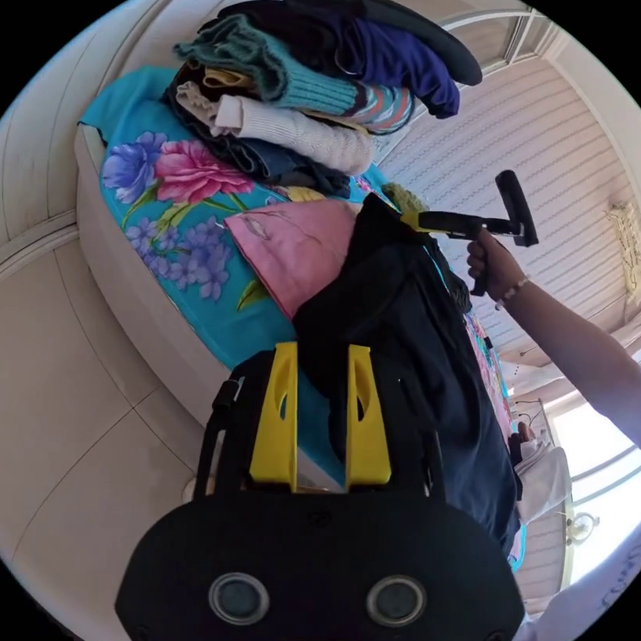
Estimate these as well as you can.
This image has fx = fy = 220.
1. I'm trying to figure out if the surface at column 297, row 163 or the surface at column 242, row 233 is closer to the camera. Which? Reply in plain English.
The surface at column 242, row 233 is closer to the camera.
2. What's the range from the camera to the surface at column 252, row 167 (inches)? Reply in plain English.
Estimated at 11.6 inches.
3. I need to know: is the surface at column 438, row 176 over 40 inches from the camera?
yes
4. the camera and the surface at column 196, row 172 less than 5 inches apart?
no
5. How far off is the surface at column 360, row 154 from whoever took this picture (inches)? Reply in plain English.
It's 17.9 inches away.
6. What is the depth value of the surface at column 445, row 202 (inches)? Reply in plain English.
83.9 inches or so.
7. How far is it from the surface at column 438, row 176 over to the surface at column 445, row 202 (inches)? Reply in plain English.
Somewhere around 12.0 inches.
